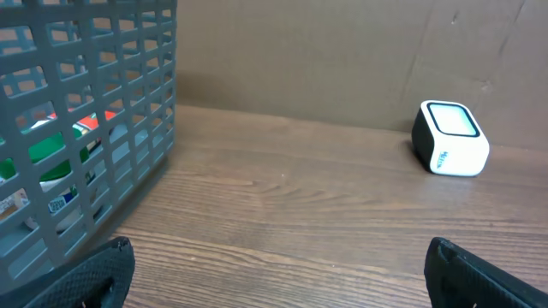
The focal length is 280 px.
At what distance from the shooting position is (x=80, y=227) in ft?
0.782

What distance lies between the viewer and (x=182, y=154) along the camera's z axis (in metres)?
0.460

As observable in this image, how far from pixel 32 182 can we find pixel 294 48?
0.493 meters

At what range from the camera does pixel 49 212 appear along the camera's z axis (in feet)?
0.638

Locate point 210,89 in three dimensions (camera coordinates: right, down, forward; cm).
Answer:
(-14.9, -15.1, 64.0)

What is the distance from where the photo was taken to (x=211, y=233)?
0.318 meters

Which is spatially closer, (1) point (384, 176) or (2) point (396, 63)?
(1) point (384, 176)

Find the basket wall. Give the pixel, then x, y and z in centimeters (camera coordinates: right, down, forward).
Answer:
[94, 102], at (-14.1, -4.1, 21.6)

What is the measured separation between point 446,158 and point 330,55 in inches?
11.31

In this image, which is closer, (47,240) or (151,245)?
(47,240)

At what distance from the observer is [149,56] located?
0.932ft

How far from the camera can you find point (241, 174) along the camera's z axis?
424mm

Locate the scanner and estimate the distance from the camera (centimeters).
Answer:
[449,139], 43.9 centimeters

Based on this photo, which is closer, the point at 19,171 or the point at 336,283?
the point at 19,171

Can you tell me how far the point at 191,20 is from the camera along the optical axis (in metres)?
0.571

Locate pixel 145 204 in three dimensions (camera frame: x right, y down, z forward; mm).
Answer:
(-164, 63, 350)

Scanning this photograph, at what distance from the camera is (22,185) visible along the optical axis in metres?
0.170

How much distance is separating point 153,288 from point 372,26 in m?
0.539

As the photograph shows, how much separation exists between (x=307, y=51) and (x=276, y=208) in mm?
348
